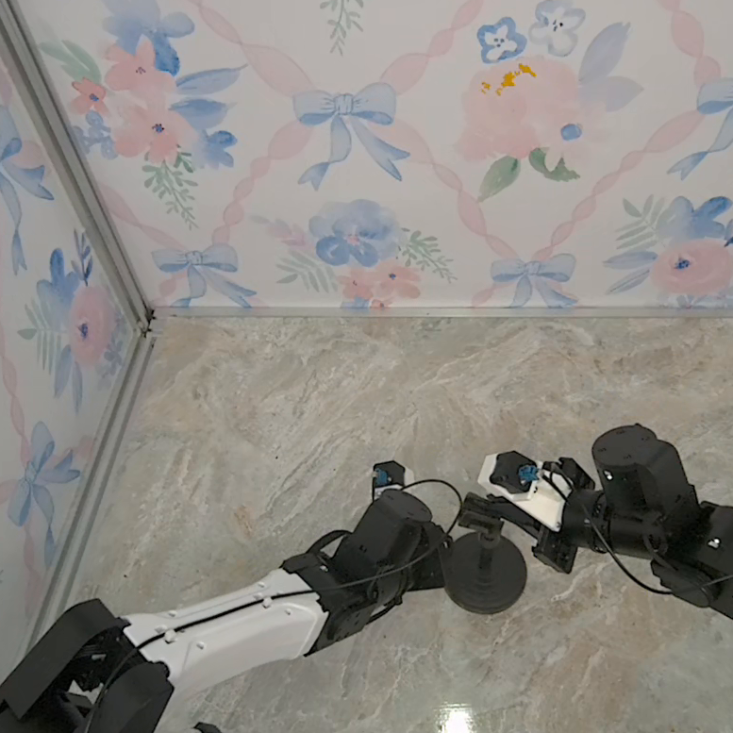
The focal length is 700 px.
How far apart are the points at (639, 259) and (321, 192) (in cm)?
53.6
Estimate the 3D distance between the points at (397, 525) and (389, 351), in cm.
54.5
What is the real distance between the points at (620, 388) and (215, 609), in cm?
77.3
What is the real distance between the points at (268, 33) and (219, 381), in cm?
51.8
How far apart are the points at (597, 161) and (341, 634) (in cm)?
76.1
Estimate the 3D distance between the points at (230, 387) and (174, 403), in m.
0.089
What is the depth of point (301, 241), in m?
1.154
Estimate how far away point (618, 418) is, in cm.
109.5
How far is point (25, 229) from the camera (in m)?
0.924
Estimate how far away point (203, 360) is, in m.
1.166
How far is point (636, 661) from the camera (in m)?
0.864
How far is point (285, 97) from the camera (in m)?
0.963
